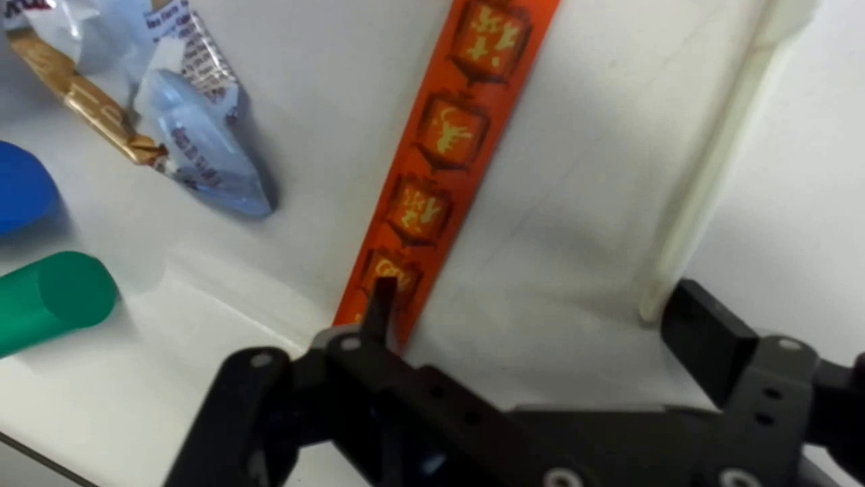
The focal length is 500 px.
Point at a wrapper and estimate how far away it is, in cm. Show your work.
Location: (124, 55)
Edges: (108, 141), (205, 28)
Apparent size = sqrt((205 - 108)^2 + (141 - 28)^2) = 149 px
Real size: about 4.4 cm
Distance from the camera = focal length * real size / apparent size = 500 * 4.4 / 149 = 14.8 cm
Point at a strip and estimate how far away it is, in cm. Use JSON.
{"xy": [490, 39], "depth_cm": 13.5}
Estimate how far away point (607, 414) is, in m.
0.095
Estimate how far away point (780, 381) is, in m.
0.095
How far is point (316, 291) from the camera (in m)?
0.182
